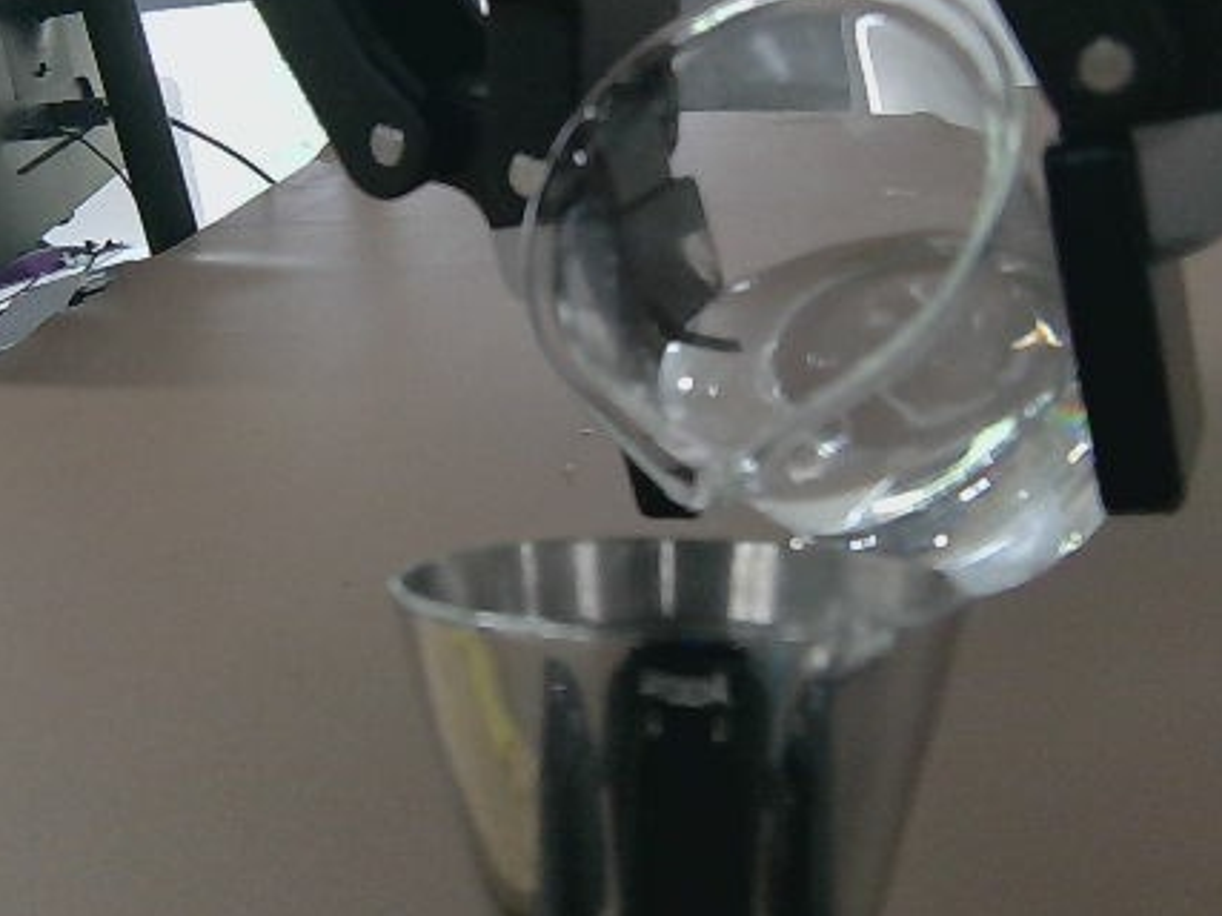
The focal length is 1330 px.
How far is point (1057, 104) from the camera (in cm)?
12.3
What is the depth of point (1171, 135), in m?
0.120
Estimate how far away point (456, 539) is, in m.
0.529
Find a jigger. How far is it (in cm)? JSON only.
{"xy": [679, 722], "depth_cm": 12.1}
